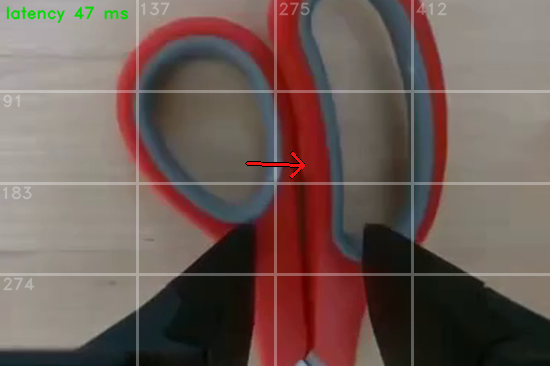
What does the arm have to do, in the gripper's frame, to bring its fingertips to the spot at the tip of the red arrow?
Left by 0.1 in, up by 0.8 in, back by 0.2 in.

